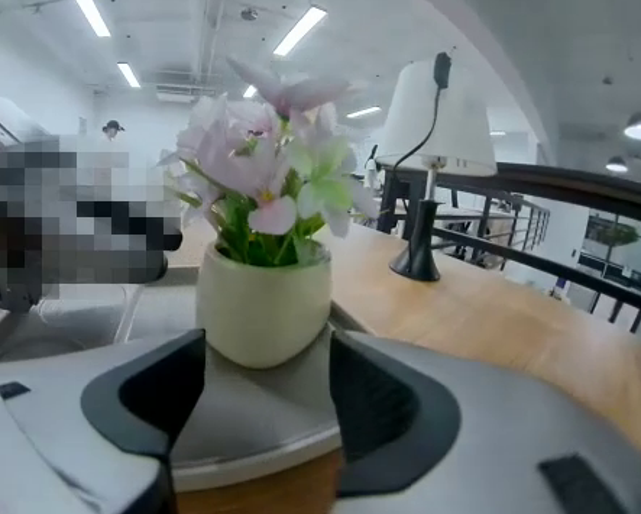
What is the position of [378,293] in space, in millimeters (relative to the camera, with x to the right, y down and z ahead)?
(89, 56, 343)

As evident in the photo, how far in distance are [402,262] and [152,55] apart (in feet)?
17.458

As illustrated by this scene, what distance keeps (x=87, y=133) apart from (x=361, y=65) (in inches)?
255.85

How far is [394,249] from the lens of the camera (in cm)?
58.0

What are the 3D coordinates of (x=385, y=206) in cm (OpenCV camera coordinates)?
(28.1, -20.9, 92.0)

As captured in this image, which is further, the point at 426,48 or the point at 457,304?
the point at 426,48

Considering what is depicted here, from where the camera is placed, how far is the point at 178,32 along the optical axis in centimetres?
190.3

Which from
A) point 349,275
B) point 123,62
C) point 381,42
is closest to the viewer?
point 349,275

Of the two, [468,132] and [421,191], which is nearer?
[468,132]

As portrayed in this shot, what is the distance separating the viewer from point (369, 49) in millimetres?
3002

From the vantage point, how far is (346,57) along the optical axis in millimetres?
3268

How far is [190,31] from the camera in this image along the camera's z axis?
195.3 centimetres

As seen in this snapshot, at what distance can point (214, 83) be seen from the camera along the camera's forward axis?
3.644 m

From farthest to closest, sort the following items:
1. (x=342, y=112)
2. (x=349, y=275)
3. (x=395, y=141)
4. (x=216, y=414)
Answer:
(x=342, y=112), (x=349, y=275), (x=395, y=141), (x=216, y=414)

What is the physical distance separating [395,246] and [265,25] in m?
4.039

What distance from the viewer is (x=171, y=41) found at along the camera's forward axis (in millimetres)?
2053

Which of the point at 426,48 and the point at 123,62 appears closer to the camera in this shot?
the point at 123,62

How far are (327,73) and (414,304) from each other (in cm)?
530.4

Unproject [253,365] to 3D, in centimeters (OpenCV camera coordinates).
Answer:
(-5.2, 9.3, 17.2)

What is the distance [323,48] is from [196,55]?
8.065 ft

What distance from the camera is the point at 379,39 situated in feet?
8.771

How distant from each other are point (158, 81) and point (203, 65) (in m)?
1.243

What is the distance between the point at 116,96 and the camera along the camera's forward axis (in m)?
2.922
